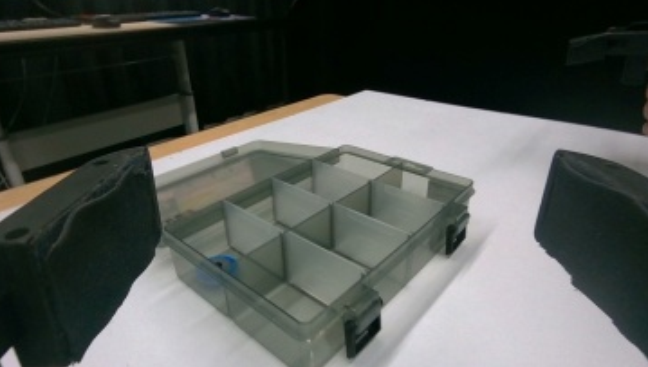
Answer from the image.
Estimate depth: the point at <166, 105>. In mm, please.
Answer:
1857 millimeters
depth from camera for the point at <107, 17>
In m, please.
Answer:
1.350 meters
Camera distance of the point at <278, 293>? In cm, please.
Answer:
25.5 centimeters
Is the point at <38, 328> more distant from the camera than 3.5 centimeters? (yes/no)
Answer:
yes
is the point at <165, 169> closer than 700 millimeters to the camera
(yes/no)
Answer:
yes
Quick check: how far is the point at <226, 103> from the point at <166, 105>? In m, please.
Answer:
0.709 meters
